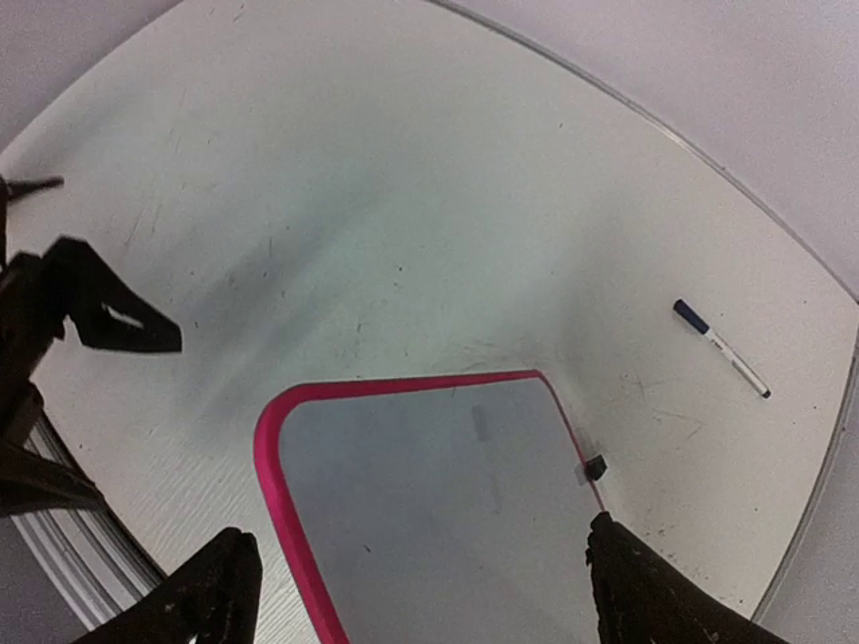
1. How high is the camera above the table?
The camera is at 37.3 centimeters.
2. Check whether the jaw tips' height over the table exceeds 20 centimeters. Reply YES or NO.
YES.
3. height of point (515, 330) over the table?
It's 0.0 centimeters up.
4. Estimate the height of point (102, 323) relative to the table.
It's 16.3 centimeters up.
